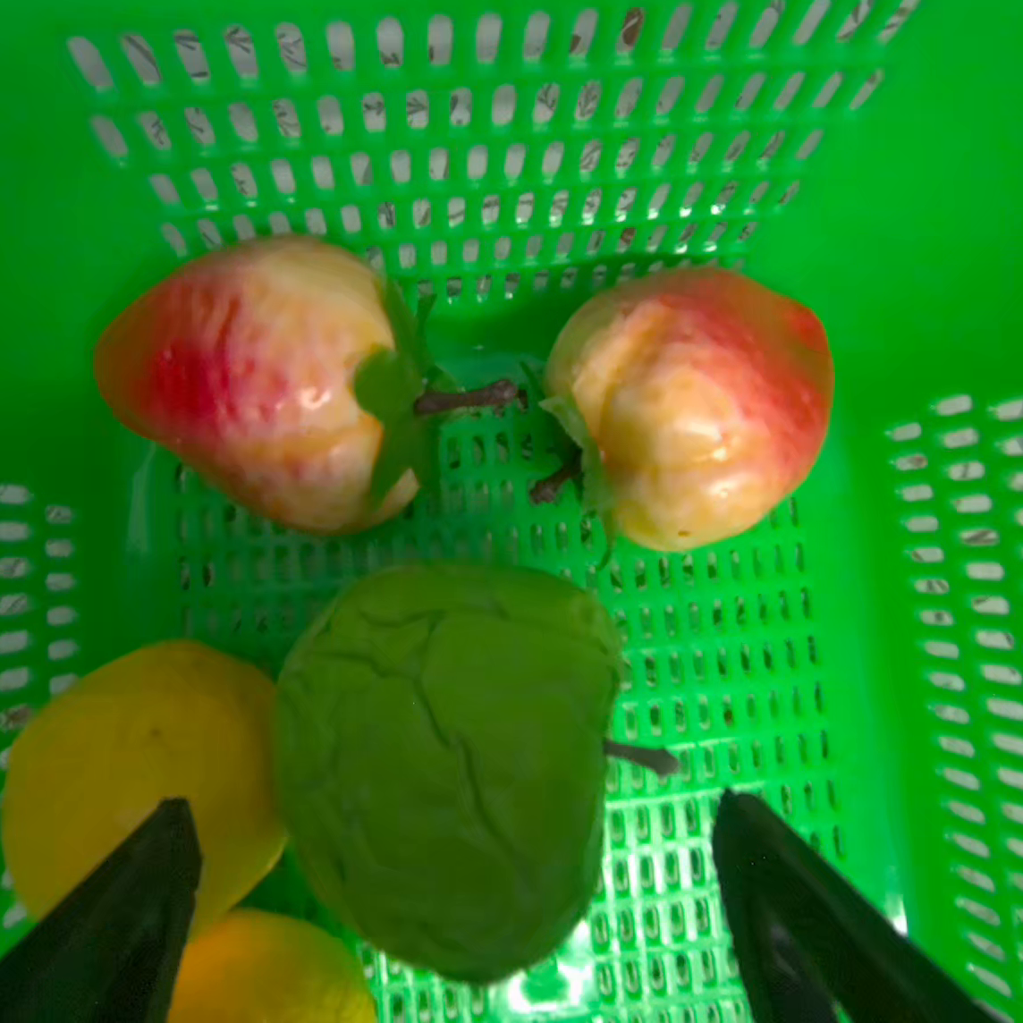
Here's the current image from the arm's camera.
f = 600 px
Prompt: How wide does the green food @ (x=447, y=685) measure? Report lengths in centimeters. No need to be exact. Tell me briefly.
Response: In reality, the green food @ (x=447, y=685) is 5 centimeters wide.

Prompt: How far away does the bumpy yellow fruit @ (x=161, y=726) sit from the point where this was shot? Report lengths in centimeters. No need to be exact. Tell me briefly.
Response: The distance from the camera to the bumpy yellow fruit @ (x=161, y=726) is 11 centimeters.

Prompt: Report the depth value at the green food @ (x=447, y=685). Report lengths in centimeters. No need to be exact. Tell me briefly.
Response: Looking through the camera, the green food @ (x=447, y=685) is about 9 centimeters away.

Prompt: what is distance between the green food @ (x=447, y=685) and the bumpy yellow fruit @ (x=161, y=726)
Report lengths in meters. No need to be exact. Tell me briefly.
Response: Between the green food @ (x=447, y=685) and the bumpy yellow fruit @ (x=161, y=726), the distance is 0.06 meters.

